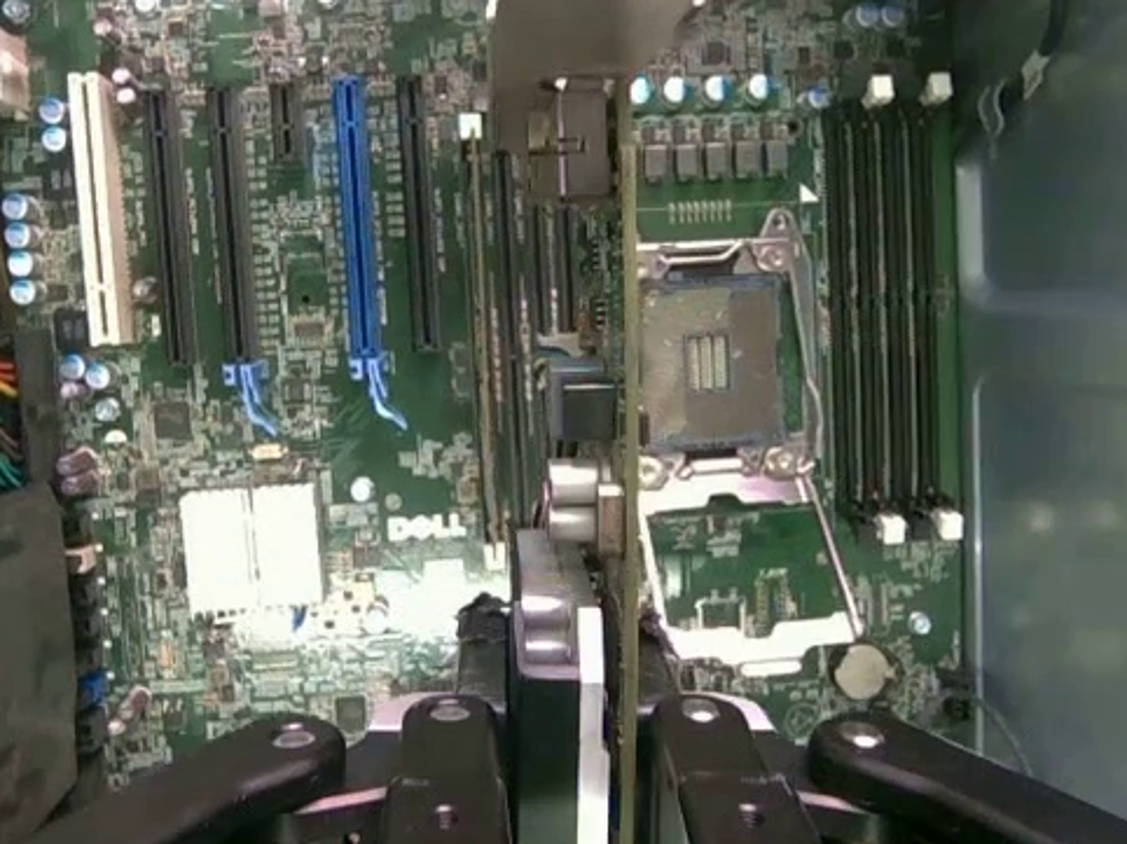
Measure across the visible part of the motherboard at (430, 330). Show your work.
True size ~ 30.3 cm
Endpoints: (60, 362), (953, 286)
Size in the image = sqrt((953 - 60)**2 + (362 - 286)**2) = 896 px
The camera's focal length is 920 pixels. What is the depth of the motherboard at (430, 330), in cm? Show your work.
Distance from the camera = focal length * true size / size in the image = 920 * 30.3 / 896 = 31.1 cm
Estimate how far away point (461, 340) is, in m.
0.311
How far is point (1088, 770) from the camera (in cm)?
26.7
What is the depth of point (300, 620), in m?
0.314
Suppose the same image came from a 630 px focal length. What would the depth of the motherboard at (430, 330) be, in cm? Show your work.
Distance from the camera = focal length * true size / size in the image = 630 * 30.3 / 896 = 21.3 cm
